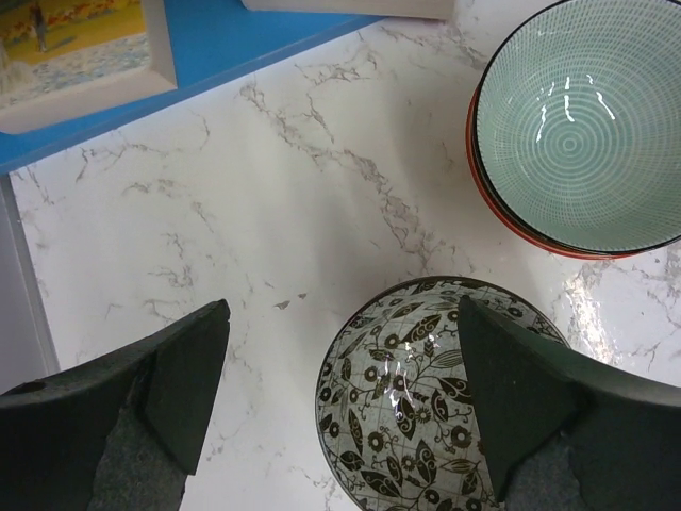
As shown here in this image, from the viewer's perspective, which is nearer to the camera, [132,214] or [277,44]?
[277,44]

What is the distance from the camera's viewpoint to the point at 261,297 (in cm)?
27.2

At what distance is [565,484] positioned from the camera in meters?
0.077

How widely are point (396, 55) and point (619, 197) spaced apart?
6.08 inches

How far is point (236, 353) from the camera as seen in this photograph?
274 millimetres

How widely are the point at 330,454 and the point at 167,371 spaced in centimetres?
11.3

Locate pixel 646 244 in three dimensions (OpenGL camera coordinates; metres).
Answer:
(0.123, 0.005, -0.169)

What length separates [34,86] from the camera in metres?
0.263

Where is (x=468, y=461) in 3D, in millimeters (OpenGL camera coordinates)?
(63, -105, -212)

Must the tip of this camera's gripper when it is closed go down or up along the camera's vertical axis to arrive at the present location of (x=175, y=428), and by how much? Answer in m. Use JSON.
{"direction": "down", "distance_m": 0.024}

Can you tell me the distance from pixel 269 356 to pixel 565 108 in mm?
223

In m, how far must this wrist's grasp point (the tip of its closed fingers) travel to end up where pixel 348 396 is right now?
0.081

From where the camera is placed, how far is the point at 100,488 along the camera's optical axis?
74 mm

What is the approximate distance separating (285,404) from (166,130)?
0.664ft

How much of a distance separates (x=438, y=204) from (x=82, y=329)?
26.0cm

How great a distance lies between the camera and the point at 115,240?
0.955 ft

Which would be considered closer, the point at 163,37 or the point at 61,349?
the point at 163,37

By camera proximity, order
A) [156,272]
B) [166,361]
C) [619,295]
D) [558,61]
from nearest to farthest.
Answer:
1. [166,361]
2. [558,61]
3. [619,295]
4. [156,272]

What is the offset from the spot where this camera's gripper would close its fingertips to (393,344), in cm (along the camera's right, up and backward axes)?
(2.7, -2.8, -7.6)

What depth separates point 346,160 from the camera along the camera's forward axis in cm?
26.6

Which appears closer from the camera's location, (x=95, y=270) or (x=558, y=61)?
(x=558, y=61)

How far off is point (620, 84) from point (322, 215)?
174 millimetres

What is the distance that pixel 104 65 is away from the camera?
255mm

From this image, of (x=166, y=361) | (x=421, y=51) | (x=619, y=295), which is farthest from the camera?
(x=421, y=51)

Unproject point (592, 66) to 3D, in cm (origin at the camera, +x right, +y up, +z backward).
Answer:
(12.0, 9.3, -20.1)

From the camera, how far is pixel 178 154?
0.286 metres

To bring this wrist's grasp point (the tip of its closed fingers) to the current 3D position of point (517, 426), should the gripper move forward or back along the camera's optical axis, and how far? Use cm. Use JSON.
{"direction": "back", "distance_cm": 5.2}
